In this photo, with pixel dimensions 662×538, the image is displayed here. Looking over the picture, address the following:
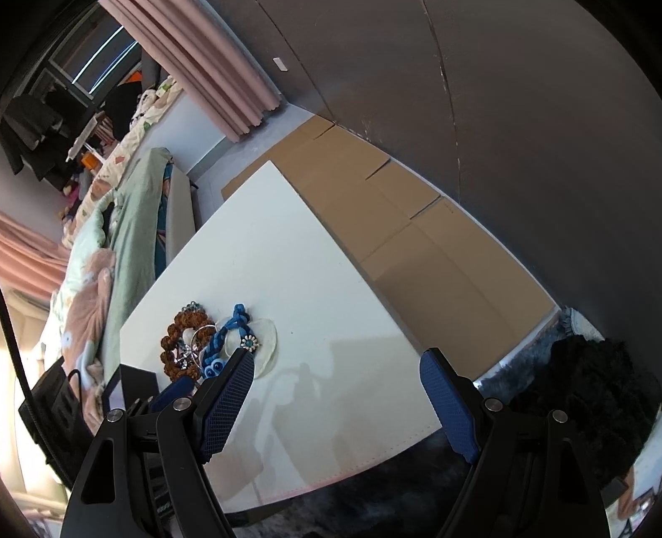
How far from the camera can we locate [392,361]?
0.16 m

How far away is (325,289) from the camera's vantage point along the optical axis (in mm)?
207

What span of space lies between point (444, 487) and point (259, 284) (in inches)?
22.73

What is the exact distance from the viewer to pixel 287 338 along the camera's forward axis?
20.5 cm

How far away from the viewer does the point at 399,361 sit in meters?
0.16

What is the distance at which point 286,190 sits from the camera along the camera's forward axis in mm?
287

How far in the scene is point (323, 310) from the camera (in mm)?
200

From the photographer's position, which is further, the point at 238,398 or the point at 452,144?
the point at 452,144

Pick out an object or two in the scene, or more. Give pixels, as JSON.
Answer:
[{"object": "bed", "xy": [100, 256]}]

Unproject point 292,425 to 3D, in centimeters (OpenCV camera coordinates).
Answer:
(-3.0, 11.9, 16.9)

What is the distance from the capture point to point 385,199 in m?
0.78

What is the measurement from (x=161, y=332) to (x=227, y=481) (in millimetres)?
228

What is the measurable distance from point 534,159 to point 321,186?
0.76 meters

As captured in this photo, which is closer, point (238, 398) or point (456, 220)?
point (238, 398)

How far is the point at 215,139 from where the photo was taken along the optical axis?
1.48 metres

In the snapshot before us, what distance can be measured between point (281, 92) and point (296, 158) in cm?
74.9

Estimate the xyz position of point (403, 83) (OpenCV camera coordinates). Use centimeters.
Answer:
(16.3, -42.9, 46.2)
